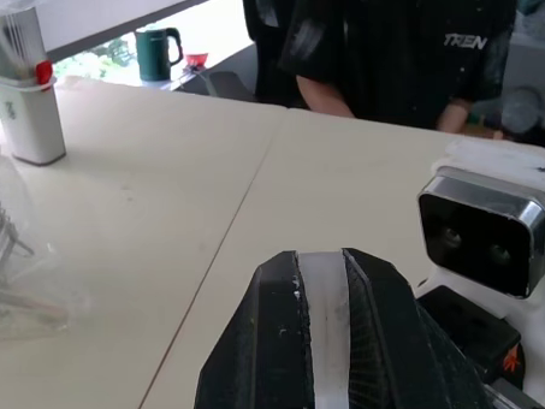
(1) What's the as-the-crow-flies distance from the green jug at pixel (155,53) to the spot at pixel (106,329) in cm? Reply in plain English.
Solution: Just about 127.9 cm.
